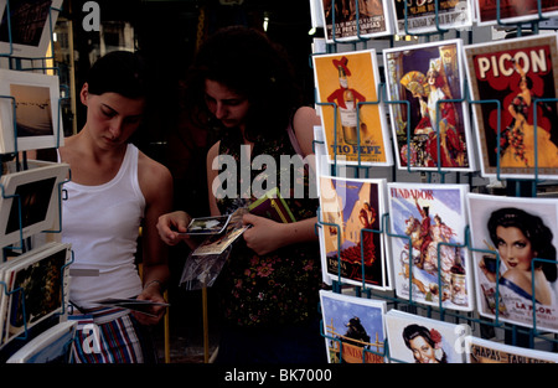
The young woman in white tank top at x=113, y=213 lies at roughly 255 centimetres from the camera.
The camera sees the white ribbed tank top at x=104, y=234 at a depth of 253 centimetres.
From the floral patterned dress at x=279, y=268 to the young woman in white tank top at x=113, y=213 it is 46 centimetres.
